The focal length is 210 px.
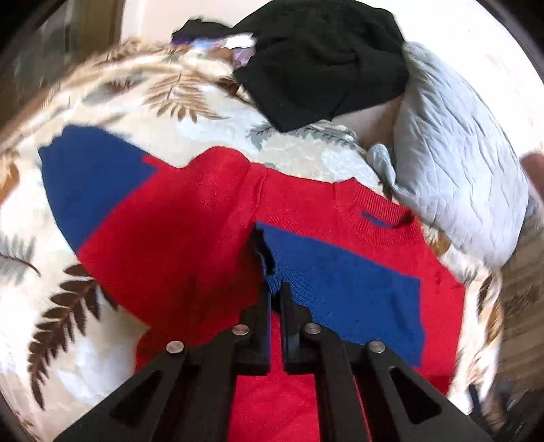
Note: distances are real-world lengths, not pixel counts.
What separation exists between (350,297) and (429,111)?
35.4 cm

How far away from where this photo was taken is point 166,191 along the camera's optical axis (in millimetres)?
150

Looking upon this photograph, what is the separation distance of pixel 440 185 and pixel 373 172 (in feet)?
0.42

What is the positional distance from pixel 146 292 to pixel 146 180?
102mm

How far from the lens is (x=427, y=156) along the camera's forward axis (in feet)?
0.84

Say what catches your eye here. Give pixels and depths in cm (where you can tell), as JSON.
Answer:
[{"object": "black garment", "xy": [323, 58], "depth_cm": 28.4}, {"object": "grey quilted pillow", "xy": [452, 177]}, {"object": "leaf-patterned blanket", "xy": [190, 112], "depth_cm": 26.4}, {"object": "red knit sweater", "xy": [190, 238], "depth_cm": 14.7}]

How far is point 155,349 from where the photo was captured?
0.373 ft

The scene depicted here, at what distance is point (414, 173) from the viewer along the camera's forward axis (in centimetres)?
27.1

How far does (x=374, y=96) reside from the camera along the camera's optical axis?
1.069 ft

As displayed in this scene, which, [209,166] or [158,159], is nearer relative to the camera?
[209,166]

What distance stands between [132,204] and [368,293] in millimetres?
232

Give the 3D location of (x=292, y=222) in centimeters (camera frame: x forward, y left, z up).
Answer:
(20.6, -2.1, 1.2)

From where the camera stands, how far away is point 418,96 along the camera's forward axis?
0.25 meters

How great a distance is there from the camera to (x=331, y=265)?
0.19 meters

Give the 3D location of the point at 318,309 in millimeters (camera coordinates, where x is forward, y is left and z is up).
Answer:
(165, -40, -63)

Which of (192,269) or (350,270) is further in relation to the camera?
(350,270)

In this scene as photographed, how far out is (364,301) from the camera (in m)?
0.18

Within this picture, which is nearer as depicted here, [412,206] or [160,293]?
[160,293]
